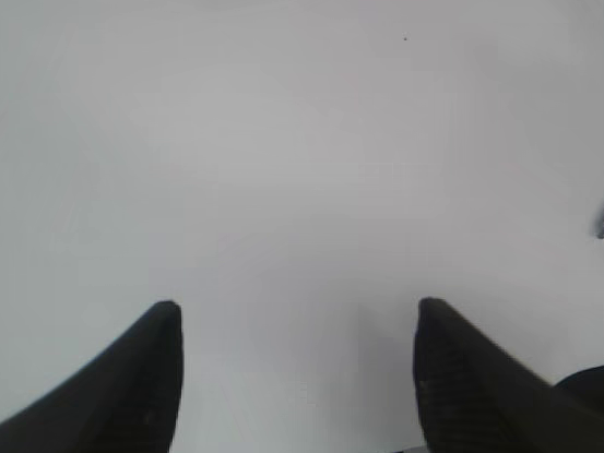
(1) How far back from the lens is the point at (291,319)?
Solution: 34 cm
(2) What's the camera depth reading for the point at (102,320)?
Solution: 34 cm
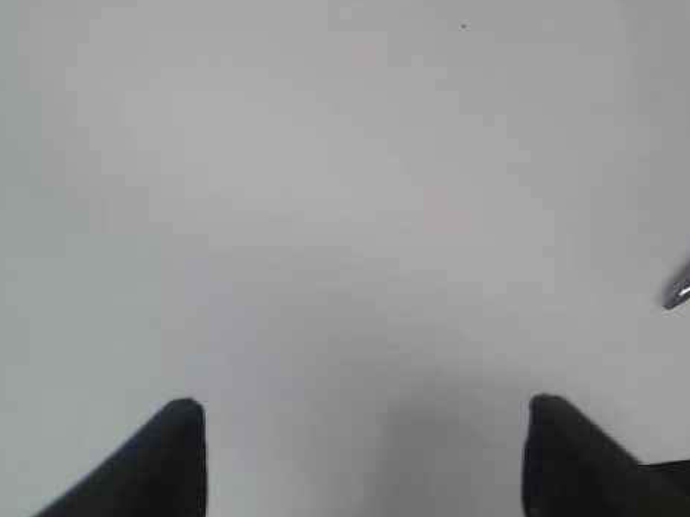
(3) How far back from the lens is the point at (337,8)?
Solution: 34 cm
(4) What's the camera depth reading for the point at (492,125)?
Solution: 35 cm
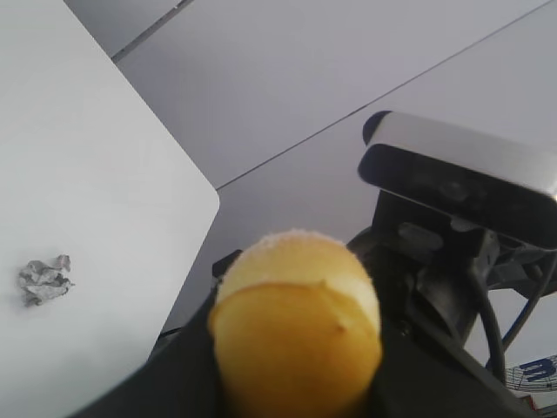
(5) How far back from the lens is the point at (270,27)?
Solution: 85 cm
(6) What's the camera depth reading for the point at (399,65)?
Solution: 86 cm
